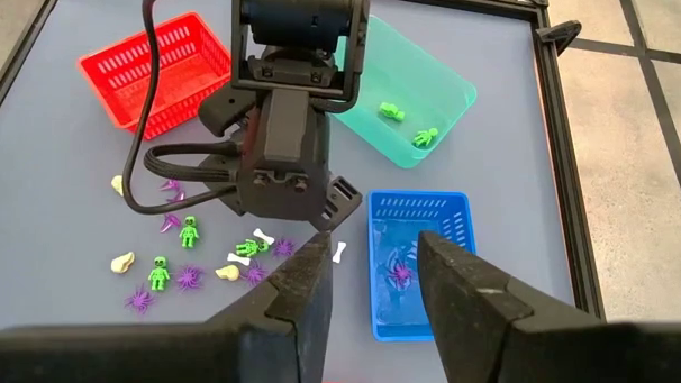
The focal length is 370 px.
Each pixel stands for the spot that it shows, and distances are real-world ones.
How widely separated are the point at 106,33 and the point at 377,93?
0.39 metres

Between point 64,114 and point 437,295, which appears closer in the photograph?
point 437,295

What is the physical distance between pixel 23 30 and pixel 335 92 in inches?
22.47

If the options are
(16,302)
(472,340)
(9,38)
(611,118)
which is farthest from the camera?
(611,118)

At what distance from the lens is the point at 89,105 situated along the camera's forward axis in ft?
1.50

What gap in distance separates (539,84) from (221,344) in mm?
636

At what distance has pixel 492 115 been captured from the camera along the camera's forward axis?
525 millimetres

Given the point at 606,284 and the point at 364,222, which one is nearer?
the point at 364,222

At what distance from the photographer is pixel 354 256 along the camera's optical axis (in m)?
0.42

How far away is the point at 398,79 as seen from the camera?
52.8 cm

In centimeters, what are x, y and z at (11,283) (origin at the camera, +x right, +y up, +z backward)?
(-33.7, -9.5, -37.1)

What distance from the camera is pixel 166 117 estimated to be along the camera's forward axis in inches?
17.22

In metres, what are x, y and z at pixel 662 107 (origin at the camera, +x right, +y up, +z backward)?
(1.501, 0.392, -1.705)

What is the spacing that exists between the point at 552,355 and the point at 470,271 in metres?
0.03

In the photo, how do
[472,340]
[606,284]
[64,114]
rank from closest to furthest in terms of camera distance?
1. [472,340]
2. [64,114]
3. [606,284]

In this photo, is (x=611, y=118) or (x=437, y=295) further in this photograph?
(x=611, y=118)

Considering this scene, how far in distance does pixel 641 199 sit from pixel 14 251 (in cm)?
192.0

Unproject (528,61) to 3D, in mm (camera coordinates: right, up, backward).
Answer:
(295, 204, -573)

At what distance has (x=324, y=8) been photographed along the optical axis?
19.7 centimetres

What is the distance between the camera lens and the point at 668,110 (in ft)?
5.57

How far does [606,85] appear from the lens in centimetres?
171.8

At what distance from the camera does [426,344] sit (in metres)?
0.40

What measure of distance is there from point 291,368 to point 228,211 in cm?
39.2
